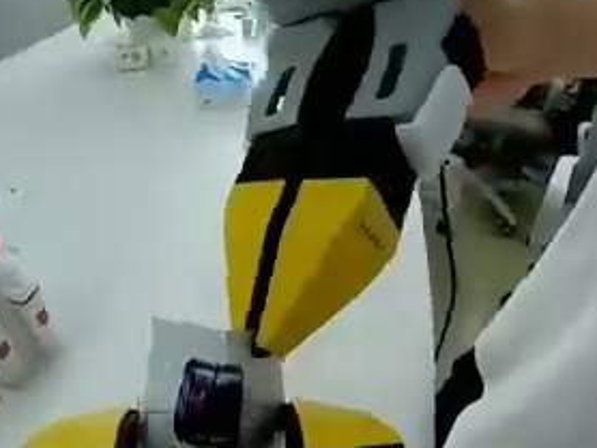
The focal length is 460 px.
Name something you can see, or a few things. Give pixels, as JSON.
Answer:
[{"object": "dark window", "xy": [205, 410]}]

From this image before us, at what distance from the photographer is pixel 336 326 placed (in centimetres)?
44.1

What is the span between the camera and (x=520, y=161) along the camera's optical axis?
1846mm

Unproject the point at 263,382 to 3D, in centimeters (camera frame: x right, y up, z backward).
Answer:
(-0.8, -4.0, -10.9)

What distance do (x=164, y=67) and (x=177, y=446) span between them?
3.480 ft

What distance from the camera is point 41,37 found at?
2316mm

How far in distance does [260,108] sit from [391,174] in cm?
6.1

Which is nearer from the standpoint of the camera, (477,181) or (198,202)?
(198,202)

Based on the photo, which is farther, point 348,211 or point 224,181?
point 224,181

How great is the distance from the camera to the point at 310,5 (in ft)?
0.535

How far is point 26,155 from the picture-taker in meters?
0.668

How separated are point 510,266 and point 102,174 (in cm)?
155.3

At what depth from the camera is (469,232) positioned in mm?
1809

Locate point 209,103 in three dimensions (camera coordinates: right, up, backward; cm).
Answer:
(-16.4, 22.7, -82.5)

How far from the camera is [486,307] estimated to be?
1.495 meters

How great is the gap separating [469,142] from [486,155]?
0.318 feet

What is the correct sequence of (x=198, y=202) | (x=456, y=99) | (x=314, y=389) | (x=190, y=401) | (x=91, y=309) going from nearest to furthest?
(x=190, y=401) → (x=456, y=99) → (x=314, y=389) → (x=91, y=309) → (x=198, y=202)

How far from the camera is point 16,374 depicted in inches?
13.09
